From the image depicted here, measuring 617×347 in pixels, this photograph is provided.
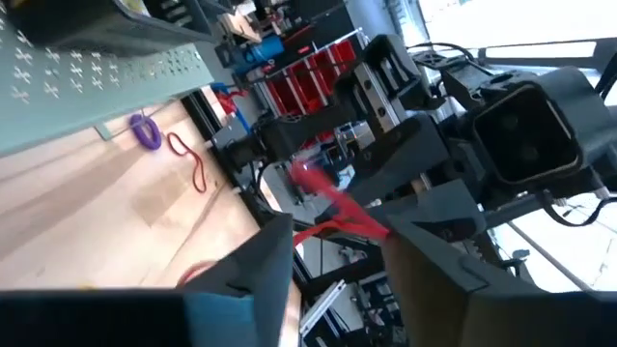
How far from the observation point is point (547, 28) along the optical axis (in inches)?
88.92

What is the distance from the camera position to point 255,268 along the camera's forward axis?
0.068m

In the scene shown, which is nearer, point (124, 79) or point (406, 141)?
point (406, 141)

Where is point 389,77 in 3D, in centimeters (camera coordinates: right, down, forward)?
(5.4, -6.3, 20.6)

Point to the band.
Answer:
(336, 216)

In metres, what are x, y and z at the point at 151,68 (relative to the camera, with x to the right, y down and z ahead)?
(-0.117, -0.078, 0.232)

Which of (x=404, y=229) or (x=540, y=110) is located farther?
(x=540, y=110)

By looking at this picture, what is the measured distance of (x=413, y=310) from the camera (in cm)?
8.0

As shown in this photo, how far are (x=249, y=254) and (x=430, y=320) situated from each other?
0.147ft

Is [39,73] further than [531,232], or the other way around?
[531,232]

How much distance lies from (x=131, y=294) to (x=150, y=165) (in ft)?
1.442

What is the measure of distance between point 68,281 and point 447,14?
4174mm

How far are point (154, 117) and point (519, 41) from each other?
284.5cm

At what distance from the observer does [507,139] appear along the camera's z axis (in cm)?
16.6

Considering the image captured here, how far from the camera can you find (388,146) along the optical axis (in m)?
0.180

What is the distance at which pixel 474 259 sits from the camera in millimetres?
70

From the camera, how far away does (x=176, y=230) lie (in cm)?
42.1

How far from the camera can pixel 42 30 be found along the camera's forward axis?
137 mm
